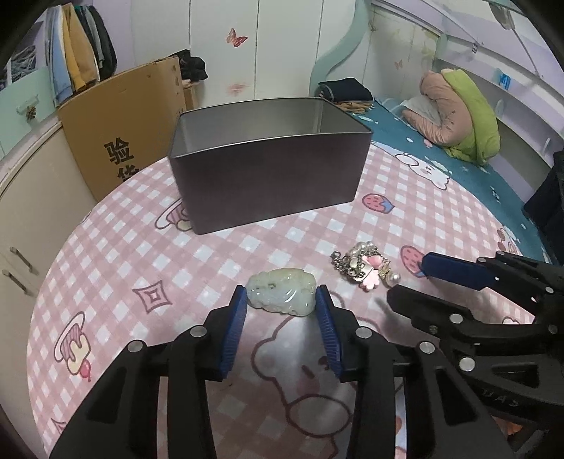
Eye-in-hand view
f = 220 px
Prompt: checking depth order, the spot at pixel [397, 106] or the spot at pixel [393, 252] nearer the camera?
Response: spot at pixel [393, 252]

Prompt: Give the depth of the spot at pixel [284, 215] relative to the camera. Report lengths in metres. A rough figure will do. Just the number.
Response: 0.18

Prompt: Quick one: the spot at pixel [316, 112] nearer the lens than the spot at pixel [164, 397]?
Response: Nope.

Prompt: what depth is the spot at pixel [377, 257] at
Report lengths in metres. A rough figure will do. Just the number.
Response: 0.14

